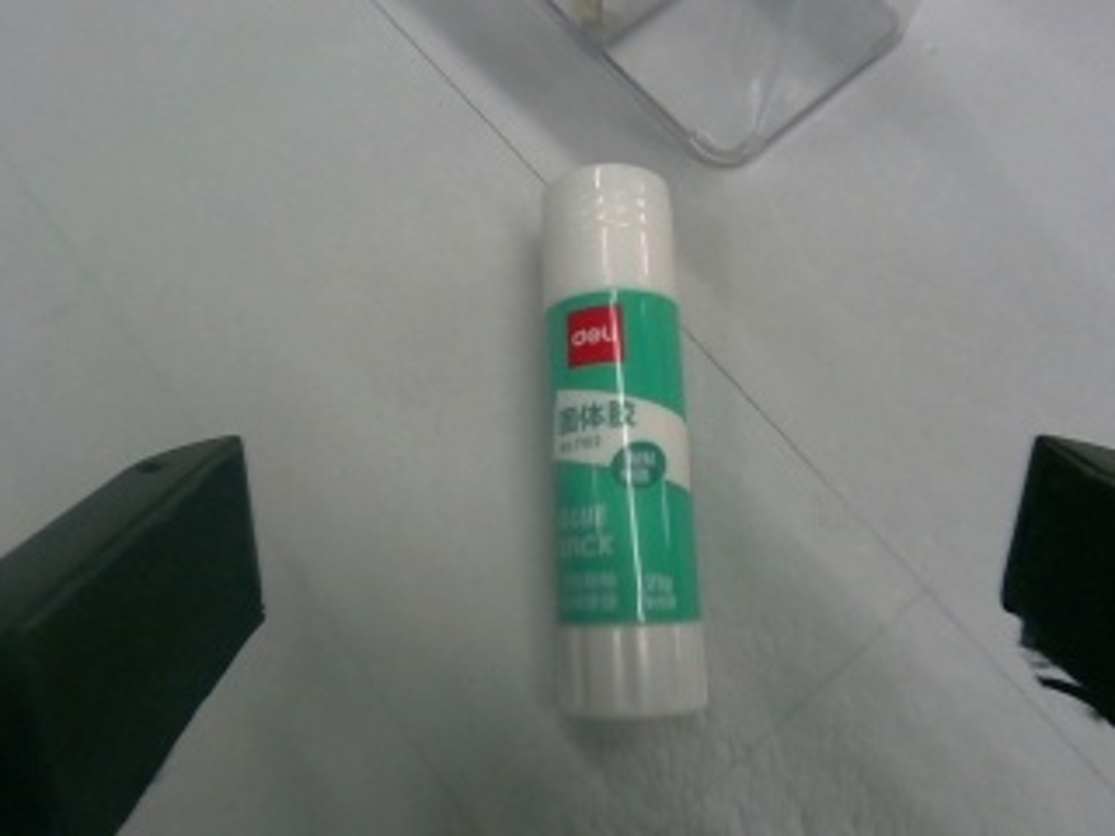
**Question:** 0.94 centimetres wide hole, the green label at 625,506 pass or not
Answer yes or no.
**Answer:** No.

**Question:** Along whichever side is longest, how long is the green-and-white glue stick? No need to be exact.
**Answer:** Approximately 10 centimetres.

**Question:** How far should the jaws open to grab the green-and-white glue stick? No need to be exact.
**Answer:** Approximately 2 centimetres.

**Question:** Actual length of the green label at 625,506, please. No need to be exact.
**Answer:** Approximately 6 centimetres.

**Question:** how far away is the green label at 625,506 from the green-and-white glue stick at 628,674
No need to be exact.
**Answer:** Approximately 3 centimetres.

